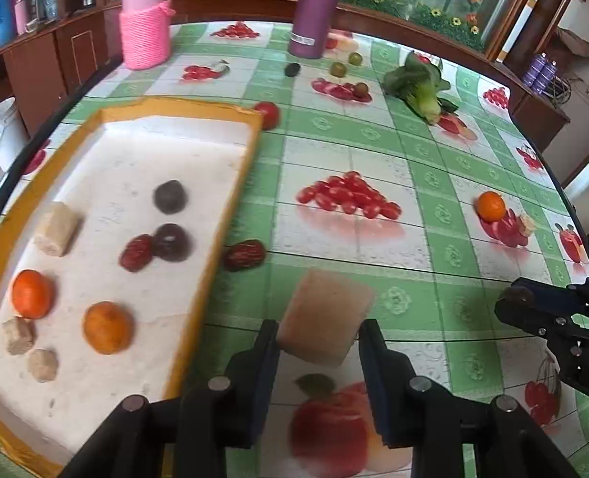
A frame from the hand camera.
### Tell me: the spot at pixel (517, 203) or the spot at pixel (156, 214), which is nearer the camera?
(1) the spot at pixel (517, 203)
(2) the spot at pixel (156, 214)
2

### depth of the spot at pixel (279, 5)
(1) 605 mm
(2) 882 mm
2

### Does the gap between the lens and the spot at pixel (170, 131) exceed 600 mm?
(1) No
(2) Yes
1

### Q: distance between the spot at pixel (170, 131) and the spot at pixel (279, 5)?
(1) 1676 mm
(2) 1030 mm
2

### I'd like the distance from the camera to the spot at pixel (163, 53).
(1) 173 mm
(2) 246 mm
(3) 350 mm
3

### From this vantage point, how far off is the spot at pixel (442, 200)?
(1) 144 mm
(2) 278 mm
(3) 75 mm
2

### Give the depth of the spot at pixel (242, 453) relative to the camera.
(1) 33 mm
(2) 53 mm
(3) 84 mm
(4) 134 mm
4

